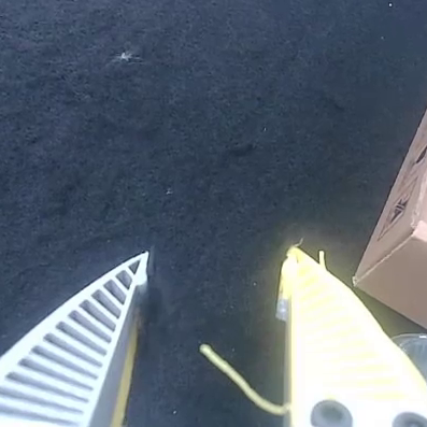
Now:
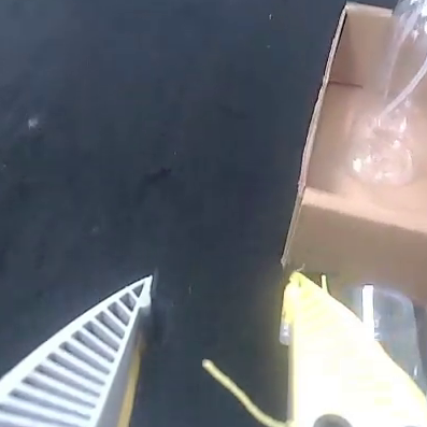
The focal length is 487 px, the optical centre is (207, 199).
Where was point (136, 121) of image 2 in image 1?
[229, 84]
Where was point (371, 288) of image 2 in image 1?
out of view
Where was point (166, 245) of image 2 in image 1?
[236, 228]
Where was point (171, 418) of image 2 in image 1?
[211, 411]
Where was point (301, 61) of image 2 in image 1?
[413, 66]
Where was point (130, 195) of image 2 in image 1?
[210, 163]
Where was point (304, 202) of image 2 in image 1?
[415, 234]
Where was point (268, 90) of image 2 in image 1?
[372, 88]
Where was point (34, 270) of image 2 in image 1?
[100, 217]
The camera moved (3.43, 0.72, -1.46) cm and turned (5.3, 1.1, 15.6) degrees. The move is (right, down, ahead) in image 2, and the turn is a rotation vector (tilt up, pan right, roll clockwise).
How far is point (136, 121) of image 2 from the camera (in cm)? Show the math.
In image 1: (229, 84)
Lens distortion: small
Corrected for the turn = (229, 84) rotated by (-5.3, -1.1, -15.6) degrees = (194, 130)
Disparity in x = 194 - 136 = 58 px
Pixels from centre = 194 - 207 = -13 px
Depth = (focal length · move right - pixels from centre · move ahead) / disparity = (487 · 3.43 - (-13) · (-1.46)) / 58 = (1670.41 - 18.98) / 58 = 1651.43 / 58 = 28.5 cm
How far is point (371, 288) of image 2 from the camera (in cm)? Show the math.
In image 1: out of view, so can't triangulate
Depth ≈ 18.8 cm
